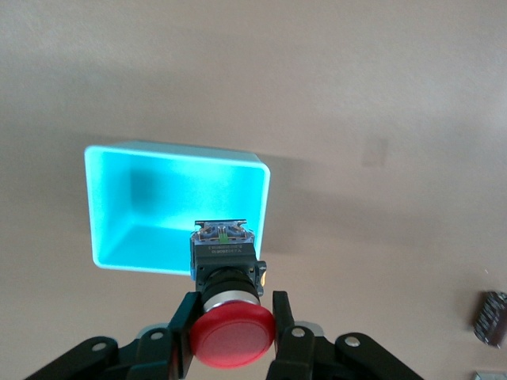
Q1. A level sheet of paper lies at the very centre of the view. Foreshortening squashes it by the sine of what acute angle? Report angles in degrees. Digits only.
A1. 71

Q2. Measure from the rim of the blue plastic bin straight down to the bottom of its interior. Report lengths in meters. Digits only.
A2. 0.070

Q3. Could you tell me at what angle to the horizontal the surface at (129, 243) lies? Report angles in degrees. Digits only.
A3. 86

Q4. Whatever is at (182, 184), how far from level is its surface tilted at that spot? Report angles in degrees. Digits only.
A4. 1

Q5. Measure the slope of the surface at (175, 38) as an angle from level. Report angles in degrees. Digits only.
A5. 0

